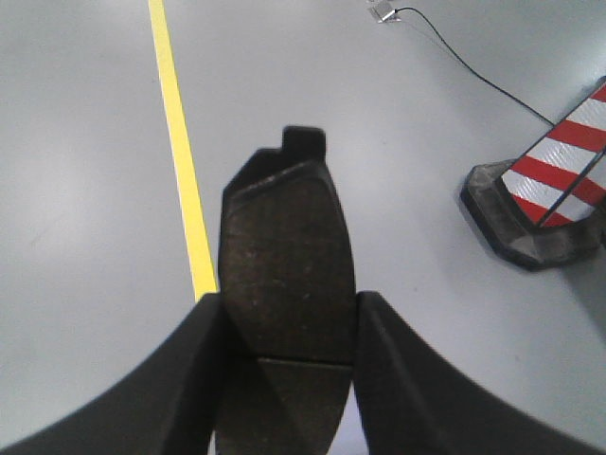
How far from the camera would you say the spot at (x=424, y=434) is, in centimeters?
About 7.4 cm from the camera.
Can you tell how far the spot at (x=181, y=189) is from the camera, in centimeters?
About 136.4 cm.
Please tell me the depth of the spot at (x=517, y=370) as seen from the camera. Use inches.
46.3 in or so.
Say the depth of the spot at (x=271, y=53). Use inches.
Estimated at 71.6 in.
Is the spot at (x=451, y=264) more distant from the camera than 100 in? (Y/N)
N
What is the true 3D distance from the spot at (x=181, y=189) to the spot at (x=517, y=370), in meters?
Best guess: 1.018 m.
